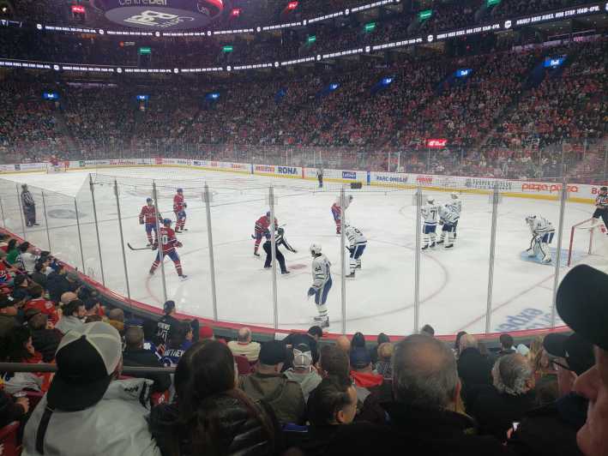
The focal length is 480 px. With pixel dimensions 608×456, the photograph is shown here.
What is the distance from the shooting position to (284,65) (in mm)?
40471

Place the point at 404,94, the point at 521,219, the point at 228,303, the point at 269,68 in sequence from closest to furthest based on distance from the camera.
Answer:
the point at 228,303
the point at 521,219
the point at 404,94
the point at 269,68

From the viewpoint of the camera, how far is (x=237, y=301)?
843 centimetres

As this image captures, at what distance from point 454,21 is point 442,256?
2463 cm

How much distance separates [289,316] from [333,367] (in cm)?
463

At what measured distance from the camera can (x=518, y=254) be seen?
441 inches

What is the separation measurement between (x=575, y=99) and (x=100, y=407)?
2607 cm

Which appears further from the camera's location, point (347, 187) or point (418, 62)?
point (418, 62)

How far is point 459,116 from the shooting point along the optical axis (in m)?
27.2

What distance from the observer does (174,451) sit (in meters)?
1.77

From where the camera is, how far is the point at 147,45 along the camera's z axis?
170 ft

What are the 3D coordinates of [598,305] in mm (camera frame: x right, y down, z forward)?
(553, 146, 904)

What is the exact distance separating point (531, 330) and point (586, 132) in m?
17.6

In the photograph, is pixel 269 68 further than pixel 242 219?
Yes

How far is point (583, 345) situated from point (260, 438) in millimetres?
1099

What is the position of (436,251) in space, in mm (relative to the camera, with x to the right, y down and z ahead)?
(3250, 581, 11833)

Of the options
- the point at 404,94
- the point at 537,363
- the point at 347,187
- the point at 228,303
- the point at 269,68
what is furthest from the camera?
the point at 269,68

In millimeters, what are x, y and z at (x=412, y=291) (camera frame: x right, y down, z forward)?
(1962, 1160, 8733)

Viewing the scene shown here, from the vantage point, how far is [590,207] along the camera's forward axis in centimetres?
1651

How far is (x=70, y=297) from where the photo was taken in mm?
6010

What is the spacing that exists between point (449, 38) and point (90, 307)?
27.6 metres

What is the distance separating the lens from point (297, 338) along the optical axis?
4.82 metres
